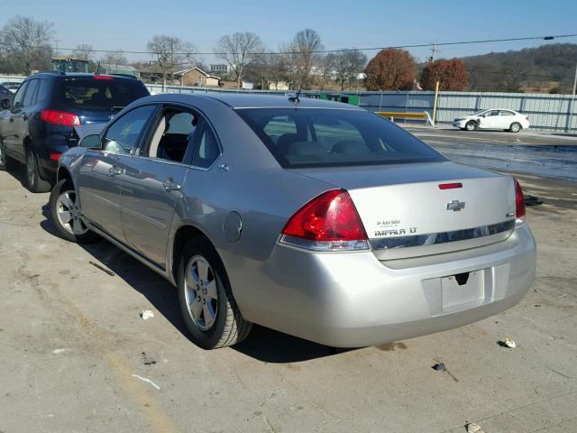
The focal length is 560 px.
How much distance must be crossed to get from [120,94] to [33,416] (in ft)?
20.2

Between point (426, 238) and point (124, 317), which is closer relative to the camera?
point (426, 238)

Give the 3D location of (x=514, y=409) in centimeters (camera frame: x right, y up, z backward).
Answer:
(123, -105, -302)

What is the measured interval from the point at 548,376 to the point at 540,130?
39.8 metres

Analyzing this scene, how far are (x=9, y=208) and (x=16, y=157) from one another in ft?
6.70

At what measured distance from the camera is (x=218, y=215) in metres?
3.25

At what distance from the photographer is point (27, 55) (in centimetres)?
7688

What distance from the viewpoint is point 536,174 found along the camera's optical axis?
13.3 m

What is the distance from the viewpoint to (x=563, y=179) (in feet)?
41.7

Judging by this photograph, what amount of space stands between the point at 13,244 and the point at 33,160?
2759 mm

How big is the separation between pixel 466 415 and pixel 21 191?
7.87m

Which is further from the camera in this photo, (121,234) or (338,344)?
(121,234)

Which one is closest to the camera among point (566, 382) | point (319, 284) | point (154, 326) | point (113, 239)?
point (319, 284)

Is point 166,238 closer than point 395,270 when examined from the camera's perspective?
No

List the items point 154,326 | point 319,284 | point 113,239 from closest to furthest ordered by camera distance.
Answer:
1. point 319,284
2. point 154,326
3. point 113,239

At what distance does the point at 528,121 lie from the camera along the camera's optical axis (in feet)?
120

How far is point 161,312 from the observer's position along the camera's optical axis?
421 cm

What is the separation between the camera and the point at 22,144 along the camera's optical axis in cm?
860

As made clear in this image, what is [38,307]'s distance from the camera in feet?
13.9

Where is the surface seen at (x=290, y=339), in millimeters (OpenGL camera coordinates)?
(16, -847, -3822)

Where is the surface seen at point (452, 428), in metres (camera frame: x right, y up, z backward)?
(0.83, -1.08, -2.83)

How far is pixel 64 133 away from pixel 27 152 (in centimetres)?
130

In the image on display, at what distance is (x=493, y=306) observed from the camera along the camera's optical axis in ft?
10.5
